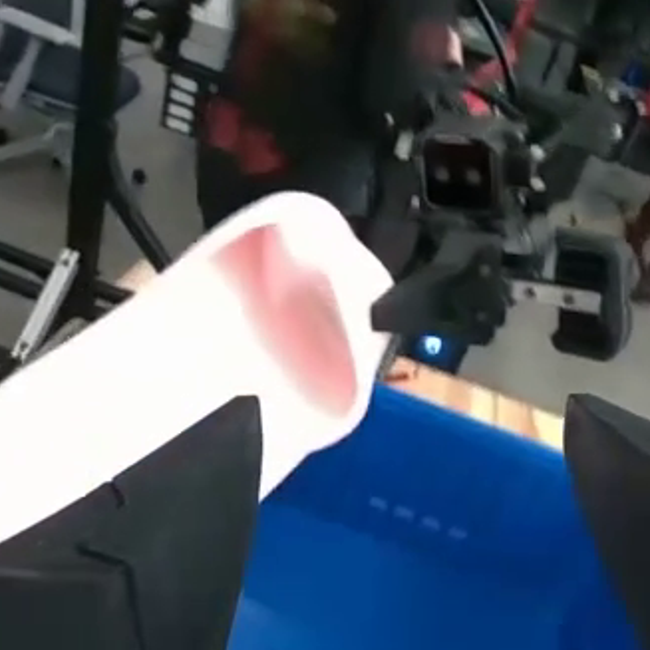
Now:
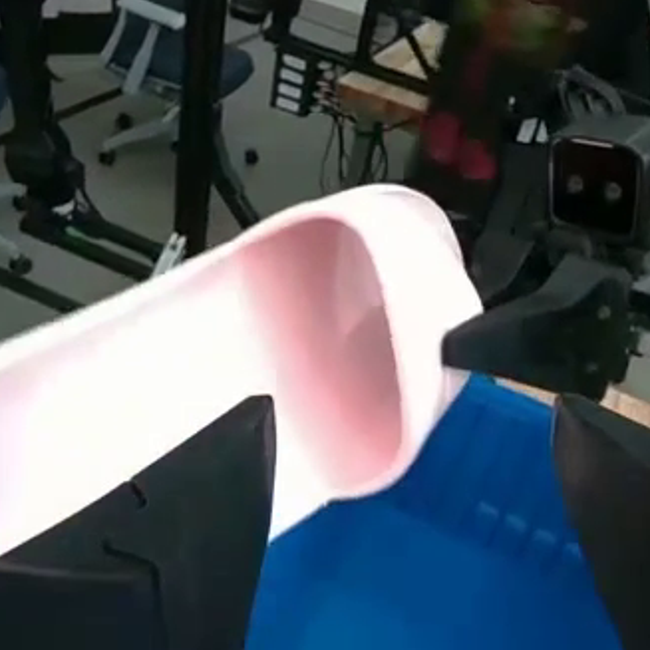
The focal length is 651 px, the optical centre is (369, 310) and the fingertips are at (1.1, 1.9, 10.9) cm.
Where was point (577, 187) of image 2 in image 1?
[444, 176]
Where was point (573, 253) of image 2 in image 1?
[453, 229]
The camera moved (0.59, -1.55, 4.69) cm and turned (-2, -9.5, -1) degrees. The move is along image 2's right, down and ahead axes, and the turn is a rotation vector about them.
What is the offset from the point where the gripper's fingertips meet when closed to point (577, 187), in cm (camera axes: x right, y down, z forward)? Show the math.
Same point in image 1: (444, 176)
Lens distortion: too large to triangulate
Depth ~ 28.9 cm
Right of the camera = (x - centre x) * depth / focal length = (577 - 369) * 28.9 / 651 = 9.2 cm
Down from the camera = (y - centre y) * depth / focal length = (187 - 310) * 28.9 / 651 = -5.5 cm
From the fingertips = (right, down, depth) - fingertips = (9.2, -5.5, 28.9) - (1.1, 1.9, 10.9) = (8.1, -7.4, 18.0) cm
Would closing now pinch that exact spot? no
